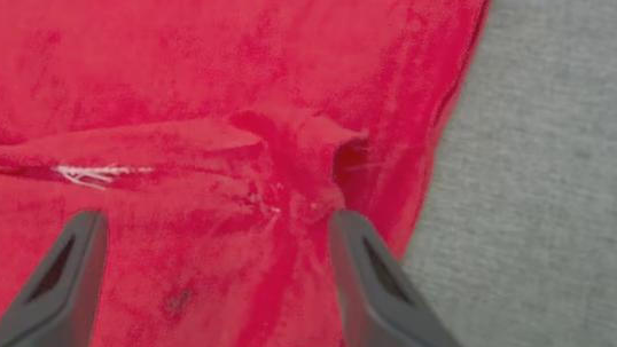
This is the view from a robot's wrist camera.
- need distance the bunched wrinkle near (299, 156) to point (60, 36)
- 8.6 centimetres
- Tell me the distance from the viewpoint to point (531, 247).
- 14.3 centimetres
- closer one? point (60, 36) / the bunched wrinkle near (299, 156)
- the bunched wrinkle near (299, 156)
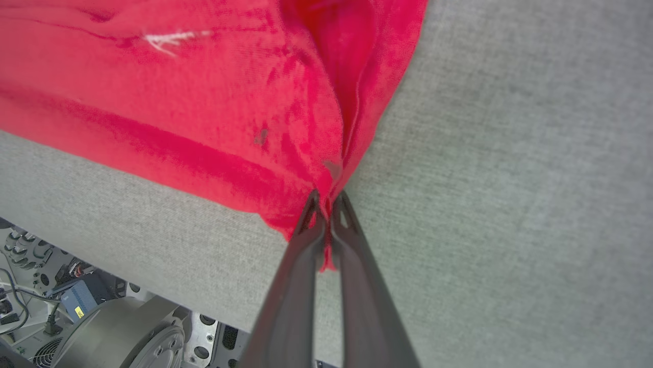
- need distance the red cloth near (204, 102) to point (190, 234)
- 6.7 centimetres
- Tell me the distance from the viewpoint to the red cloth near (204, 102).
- 9.9 centimetres
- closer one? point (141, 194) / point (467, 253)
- point (467, 253)
